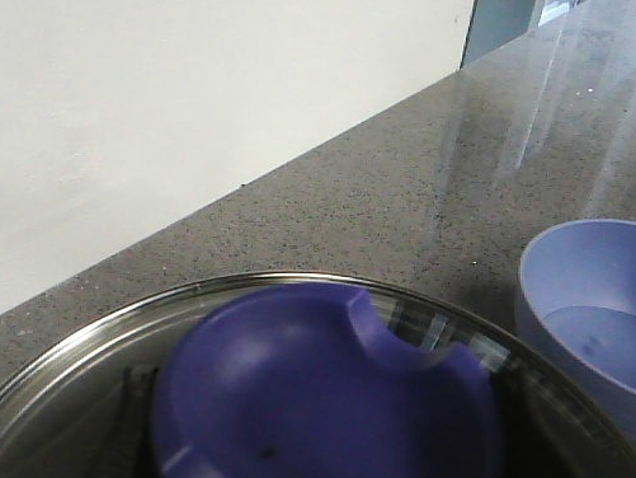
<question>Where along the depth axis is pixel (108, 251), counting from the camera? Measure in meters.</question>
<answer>The camera is 0.417m from pixel (108, 251).</answer>
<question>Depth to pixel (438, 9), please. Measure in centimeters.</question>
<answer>Roughly 64.0cm from the viewpoint.</answer>
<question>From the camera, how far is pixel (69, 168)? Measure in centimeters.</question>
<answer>I'd say 36.6cm.</answer>
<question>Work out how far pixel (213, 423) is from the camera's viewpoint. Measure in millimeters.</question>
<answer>I'd say 110mm.</answer>
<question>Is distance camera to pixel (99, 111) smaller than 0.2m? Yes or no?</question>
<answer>No</answer>
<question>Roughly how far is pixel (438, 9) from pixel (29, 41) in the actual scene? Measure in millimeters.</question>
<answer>~440mm</answer>
